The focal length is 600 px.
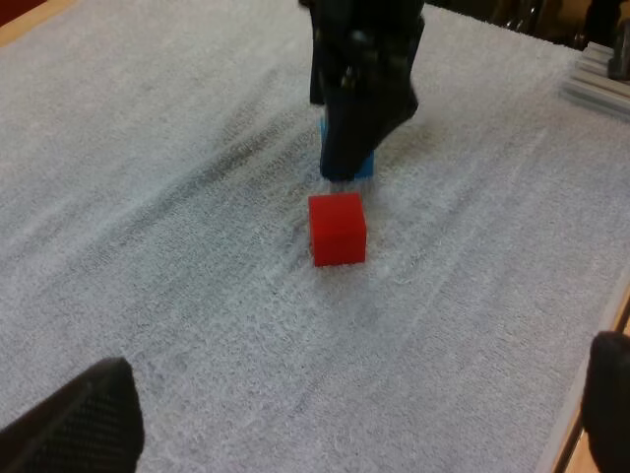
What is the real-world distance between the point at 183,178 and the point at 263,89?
0.126m

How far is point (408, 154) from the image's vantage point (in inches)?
19.27

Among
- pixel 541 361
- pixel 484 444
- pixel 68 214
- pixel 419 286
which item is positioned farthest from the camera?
pixel 68 214

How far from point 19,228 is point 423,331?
299mm

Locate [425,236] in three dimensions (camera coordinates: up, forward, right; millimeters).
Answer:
(7, 434, 71)

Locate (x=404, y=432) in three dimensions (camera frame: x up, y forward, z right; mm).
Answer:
(-105, 344, 44)

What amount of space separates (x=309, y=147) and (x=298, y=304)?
153 mm

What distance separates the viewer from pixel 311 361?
1.221 ft

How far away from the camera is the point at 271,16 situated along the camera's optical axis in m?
0.614

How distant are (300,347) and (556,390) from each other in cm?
15.6

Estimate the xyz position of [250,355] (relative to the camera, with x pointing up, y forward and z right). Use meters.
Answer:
(-0.067, 0.375, -0.048)

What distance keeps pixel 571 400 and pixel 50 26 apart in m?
0.577

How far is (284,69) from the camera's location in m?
0.559

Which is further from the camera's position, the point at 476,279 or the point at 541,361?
the point at 476,279

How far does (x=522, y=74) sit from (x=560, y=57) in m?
0.049

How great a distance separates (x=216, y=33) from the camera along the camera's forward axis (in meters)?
0.596

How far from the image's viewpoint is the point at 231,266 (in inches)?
16.48

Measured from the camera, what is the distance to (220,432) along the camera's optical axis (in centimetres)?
34.5

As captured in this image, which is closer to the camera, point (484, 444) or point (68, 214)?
point (484, 444)

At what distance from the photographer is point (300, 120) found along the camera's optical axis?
0.515 m

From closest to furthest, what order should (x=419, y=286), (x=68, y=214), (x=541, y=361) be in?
1. (x=541, y=361)
2. (x=419, y=286)
3. (x=68, y=214)

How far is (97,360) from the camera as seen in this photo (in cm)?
37.4
